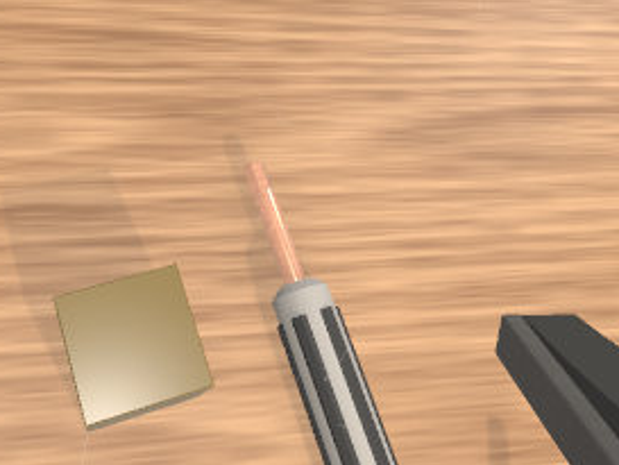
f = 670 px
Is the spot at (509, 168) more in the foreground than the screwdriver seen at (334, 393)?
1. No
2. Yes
1

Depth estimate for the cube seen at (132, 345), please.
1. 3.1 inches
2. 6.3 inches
2

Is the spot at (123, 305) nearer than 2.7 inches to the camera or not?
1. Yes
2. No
2

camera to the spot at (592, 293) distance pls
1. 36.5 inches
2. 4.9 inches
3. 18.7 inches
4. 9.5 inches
4

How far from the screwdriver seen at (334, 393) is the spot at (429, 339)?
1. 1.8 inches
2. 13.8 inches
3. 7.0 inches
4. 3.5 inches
1

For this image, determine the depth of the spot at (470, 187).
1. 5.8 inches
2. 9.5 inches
2

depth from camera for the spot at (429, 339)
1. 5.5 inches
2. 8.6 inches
2

